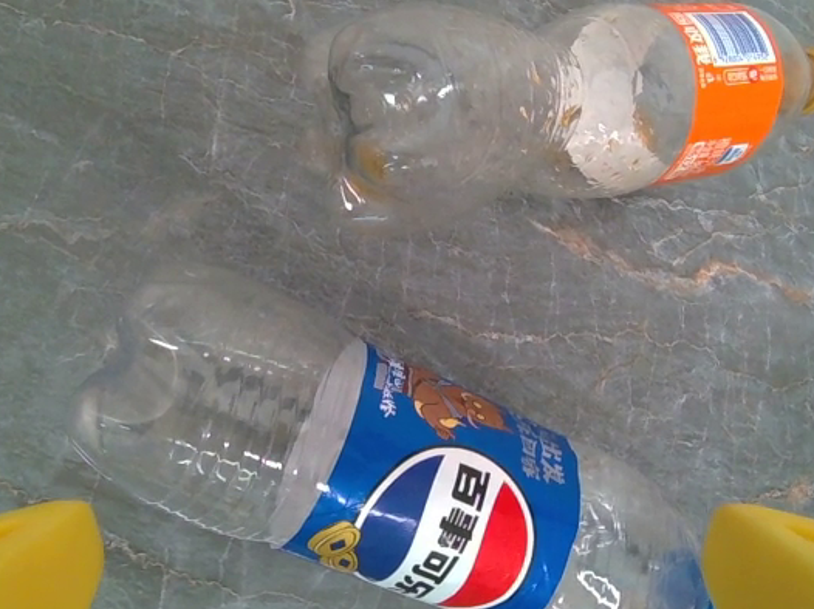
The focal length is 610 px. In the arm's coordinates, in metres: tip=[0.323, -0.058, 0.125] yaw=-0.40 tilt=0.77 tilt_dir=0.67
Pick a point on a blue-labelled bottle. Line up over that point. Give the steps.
Blue-labelled bottle: pixel (237, 410)
Where the gripper would land: (297, 496)
Gap right in the image ≈ -0.015 m
Gap up in the image ≈ 0.021 m
Image right, in the arm's axes = (cos(yaw), sin(yaw)) = (cos(-0.40), sin(-0.40)) = (0.921, -0.389)
Image up, in the arm's axes = (-sin(yaw), cos(yaw)) = (0.389, 0.921)
Move = gap right × image right + gap up × image up = -0.015 × (0.921, -0.389) + 0.021 × (0.389, 0.921) = (-0.006, 0.025) m
Goal = tip + move = (0.323, -0.058) + (-0.006, 0.025) = (0.317, -0.033) m
Distance to move = √((-0.006)² + 0.025²) = 0.026 m
Lined up already (within 0.02 m)? 0.026 ≥ 0.02, so no
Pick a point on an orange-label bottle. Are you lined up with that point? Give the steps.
Orange-label bottle: pixel (732, 47)
Where the gripper would land: (297, 496)
Gap right in the image ≈ 0.151 m
Gap up in the image ≈ 0.149 m
Image right, in the arm's axes = (cos(yaw), sin(yaw)) = (cos(-0.40), sin(-0.40)) = (0.921, -0.389)
Image up, in the arm's axes = (-sin(yaw), cos(yaw)) = (0.389, 0.921)
Move = gap right × image right + gap up × image up = 0.151 × (0.921, -0.389) + 0.149 × (0.389, 0.921) = (0.197, 0.078) m
Goal = tip + move = (0.323, -0.058) + (0.197, 0.078) = (0.520, 0.020) m
Distance to move = √(0.197² + 0.078²) = 0.212 m
Lined up (within 0.02 m)? 0.212 ≥ 0.02, so no
